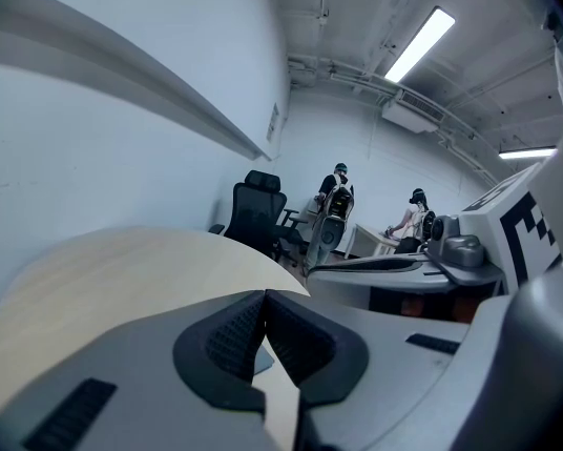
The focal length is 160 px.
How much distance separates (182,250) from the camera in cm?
61.2

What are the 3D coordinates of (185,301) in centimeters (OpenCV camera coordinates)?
(-27.4, 22.7, 39.2)

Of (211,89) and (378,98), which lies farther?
(378,98)

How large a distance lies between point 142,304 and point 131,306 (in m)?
0.029

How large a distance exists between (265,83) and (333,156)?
1.965 metres

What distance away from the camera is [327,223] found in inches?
86.52

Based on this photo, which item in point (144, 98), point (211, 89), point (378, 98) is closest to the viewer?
point (144, 98)

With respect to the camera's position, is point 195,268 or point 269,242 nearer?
point 195,268

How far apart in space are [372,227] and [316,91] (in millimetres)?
3012

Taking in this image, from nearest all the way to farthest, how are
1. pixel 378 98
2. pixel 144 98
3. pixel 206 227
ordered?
pixel 144 98
pixel 206 227
pixel 378 98

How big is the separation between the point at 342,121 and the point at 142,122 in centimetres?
335.1

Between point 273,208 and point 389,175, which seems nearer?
point 273,208

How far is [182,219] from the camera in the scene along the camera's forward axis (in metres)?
1.093

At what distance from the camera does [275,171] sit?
3102 mm

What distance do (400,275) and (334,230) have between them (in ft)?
7.304

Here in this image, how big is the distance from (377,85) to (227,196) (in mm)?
3023

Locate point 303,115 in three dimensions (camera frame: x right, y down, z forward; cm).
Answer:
(48.2, -221.9, 279.4)

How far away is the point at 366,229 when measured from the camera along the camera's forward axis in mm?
2731

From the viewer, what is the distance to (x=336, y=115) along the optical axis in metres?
2.722

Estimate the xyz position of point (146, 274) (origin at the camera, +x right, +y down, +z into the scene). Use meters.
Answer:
(-0.438, 0.172, 0.406)

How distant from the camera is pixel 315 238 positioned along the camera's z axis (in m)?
2.399

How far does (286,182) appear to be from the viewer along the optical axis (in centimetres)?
312.3

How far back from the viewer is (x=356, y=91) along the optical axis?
2.405 m
